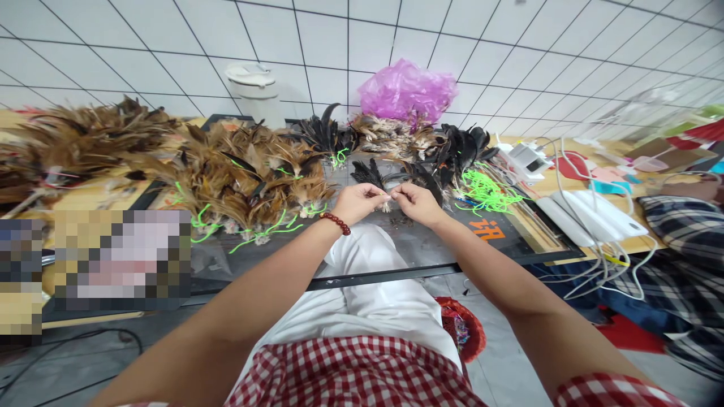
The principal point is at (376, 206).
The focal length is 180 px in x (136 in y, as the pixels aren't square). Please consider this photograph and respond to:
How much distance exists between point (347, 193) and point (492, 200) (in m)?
0.319

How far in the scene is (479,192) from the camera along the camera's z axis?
1.382ft

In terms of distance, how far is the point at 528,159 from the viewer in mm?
495

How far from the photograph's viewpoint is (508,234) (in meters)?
0.463

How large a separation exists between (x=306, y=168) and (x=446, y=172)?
1.088 ft

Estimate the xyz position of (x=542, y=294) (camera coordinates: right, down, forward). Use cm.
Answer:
(21.5, 15.2, 23.1)

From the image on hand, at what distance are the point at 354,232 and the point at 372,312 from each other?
0.228 metres

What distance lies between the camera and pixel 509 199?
426 mm

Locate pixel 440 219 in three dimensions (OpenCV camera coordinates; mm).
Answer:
(108, 32, 307)

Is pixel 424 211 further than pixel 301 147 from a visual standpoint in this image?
No

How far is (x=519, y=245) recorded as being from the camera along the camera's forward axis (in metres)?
0.458

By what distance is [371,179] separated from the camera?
379 mm

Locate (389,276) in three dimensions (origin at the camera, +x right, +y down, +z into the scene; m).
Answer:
(0.020, 0.146, 0.278)

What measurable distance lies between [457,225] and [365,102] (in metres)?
0.439

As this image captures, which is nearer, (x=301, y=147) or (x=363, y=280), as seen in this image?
(x=363, y=280)

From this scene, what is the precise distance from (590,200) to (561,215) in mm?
88

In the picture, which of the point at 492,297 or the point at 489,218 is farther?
the point at 489,218

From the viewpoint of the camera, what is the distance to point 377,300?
1.172ft

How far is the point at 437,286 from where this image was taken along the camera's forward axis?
3.376 feet

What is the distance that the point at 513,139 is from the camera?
28.39 inches

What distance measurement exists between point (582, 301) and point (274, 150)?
3.835 ft
